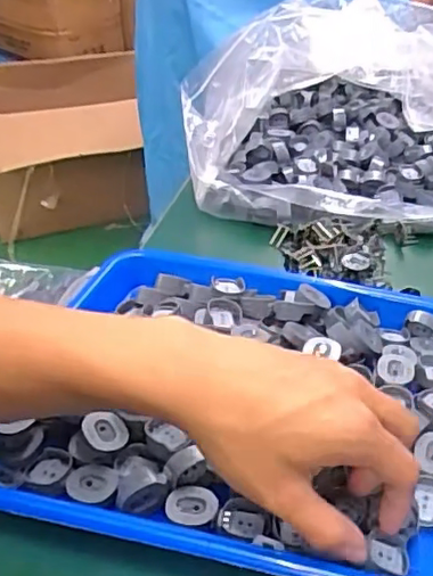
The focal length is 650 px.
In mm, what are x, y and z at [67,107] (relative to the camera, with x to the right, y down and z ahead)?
(-400, -505, 1887)

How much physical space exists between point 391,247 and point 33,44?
212.0cm

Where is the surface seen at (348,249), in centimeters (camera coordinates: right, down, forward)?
(11.8, -3.4, 56.2)

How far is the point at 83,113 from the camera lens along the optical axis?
1.840m

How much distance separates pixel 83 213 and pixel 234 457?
66.06 inches

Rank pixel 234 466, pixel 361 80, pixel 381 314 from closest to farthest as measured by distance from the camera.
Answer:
pixel 234 466 < pixel 381 314 < pixel 361 80

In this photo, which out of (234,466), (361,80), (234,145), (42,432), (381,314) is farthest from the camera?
(361,80)

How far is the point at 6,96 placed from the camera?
1961 mm

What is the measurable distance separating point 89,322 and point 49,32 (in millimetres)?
2253

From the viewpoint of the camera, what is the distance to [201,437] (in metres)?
0.303

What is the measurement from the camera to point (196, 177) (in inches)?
25.29

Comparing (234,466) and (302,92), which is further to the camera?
(302,92)

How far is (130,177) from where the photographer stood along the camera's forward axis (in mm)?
1747

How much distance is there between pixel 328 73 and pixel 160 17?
0.488 m

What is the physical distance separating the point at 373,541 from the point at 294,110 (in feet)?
1.736

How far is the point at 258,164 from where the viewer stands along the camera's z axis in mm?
656

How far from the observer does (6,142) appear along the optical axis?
1709 millimetres

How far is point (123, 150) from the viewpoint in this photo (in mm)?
1709

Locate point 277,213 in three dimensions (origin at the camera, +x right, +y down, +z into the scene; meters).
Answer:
(0.061, -0.072, 0.620)

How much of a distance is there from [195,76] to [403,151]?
0.783ft

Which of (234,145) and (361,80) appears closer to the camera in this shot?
(234,145)

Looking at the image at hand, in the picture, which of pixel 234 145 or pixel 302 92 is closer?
pixel 234 145

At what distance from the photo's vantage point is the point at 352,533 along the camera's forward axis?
0.309m
